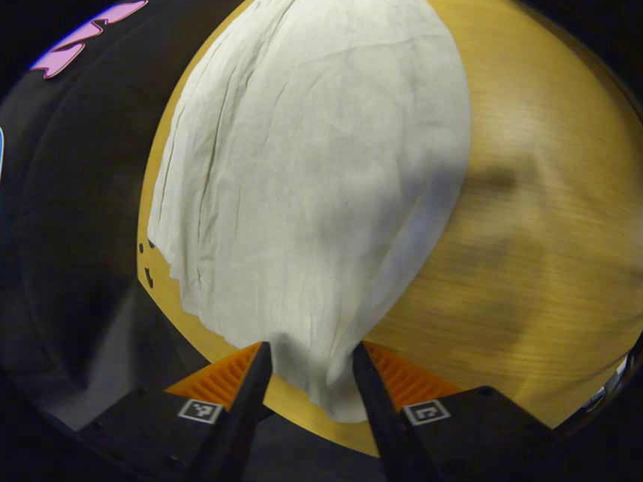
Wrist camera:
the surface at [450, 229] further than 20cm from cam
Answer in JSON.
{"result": false}

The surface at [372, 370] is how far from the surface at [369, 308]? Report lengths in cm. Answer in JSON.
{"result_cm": 4.2}

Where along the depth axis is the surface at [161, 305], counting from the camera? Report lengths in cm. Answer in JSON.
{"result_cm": 34.9}

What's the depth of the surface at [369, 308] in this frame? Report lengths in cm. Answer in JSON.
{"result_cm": 13.2}

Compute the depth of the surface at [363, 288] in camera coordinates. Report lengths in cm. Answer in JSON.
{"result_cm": 13.3}

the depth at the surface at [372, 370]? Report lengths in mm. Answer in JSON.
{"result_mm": 99}

